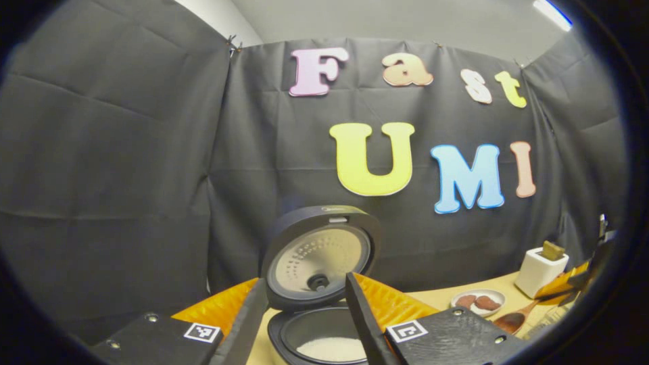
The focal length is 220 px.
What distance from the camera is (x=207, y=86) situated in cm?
81.4

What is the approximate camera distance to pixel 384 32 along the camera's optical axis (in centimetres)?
188.3

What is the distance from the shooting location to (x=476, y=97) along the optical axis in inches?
32.24

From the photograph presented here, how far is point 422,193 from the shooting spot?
805mm

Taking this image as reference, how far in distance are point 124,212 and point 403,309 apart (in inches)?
29.45

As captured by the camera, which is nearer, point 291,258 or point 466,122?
point 291,258

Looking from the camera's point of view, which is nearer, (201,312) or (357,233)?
(201,312)

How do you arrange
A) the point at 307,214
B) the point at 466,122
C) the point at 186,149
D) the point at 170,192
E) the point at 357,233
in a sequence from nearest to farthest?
1. the point at 307,214
2. the point at 357,233
3. the point at 170,192
4. the point at 186,149
5. the point at 466,122

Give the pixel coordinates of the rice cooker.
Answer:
(321,357)

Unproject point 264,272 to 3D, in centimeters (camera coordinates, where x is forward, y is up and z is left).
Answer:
(32.1, -17.1, 9.6)

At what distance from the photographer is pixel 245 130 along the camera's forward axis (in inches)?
34.10

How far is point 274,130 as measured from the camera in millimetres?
869

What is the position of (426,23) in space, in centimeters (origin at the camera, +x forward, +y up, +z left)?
(154.6, 194.0, -120.8)

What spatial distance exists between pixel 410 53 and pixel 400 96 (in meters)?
0.364

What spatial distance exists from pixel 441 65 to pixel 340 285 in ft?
3.929

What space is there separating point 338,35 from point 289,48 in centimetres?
167.5

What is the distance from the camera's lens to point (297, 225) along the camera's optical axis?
0.315 metres

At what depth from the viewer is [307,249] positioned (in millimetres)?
358
